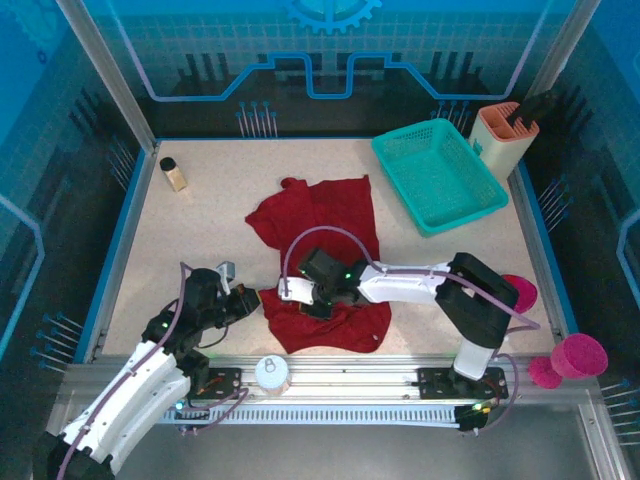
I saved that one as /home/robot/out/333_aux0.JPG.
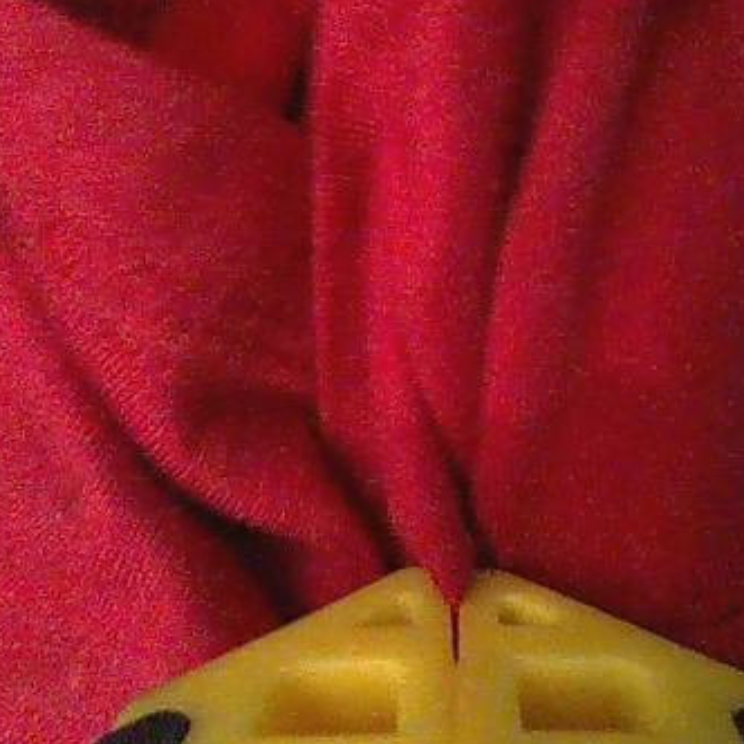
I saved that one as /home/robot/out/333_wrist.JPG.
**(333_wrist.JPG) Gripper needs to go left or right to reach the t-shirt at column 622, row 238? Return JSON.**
{"estimate": "right"}

